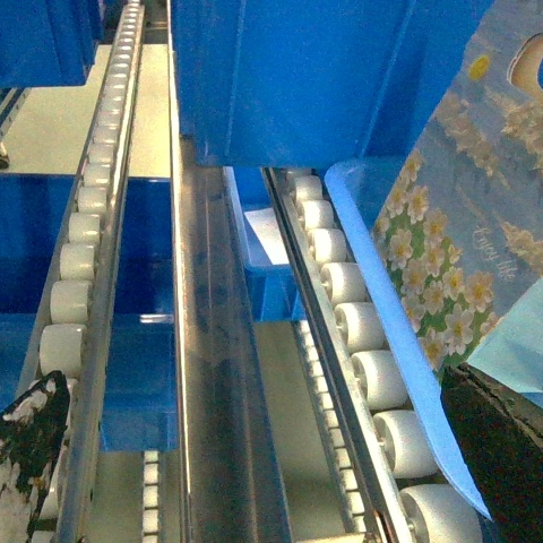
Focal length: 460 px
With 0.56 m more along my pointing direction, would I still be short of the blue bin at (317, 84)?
no
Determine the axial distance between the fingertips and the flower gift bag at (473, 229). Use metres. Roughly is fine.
Roughly 0.12 m ahead of the tips.
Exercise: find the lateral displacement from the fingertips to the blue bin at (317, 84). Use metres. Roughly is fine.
I'd say 0.05 m to the right.
